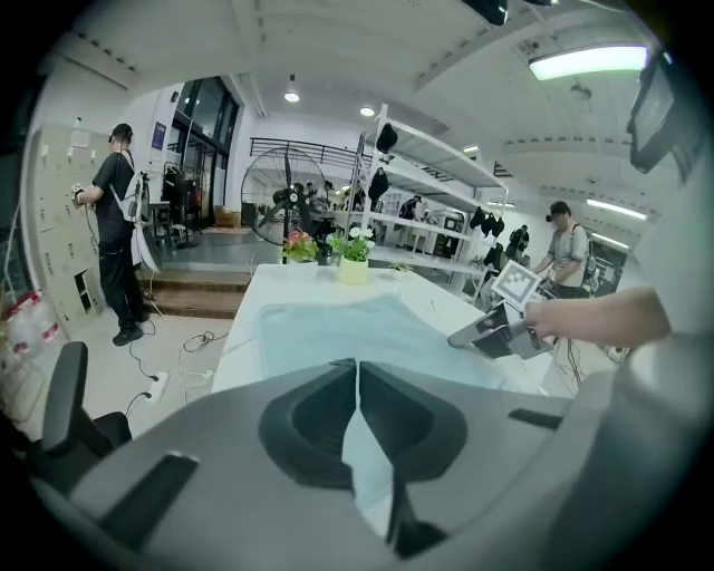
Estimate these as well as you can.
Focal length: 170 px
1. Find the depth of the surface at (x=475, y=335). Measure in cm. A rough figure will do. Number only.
26
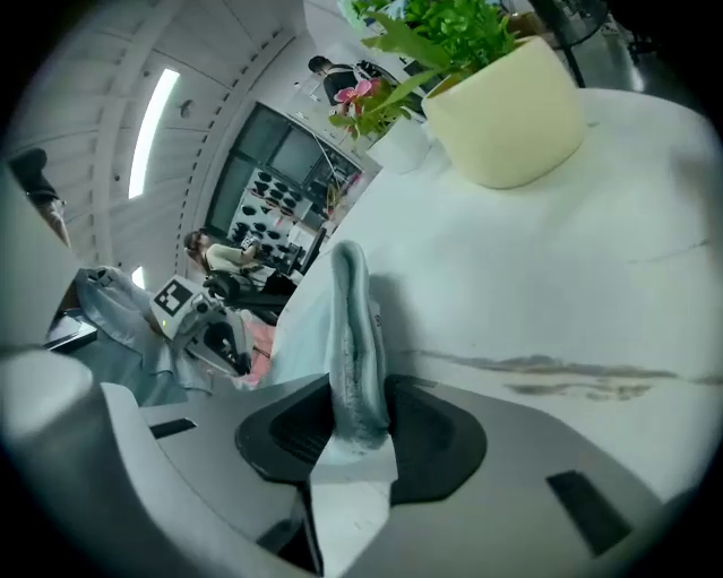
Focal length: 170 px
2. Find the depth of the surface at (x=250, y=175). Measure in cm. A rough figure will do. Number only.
244
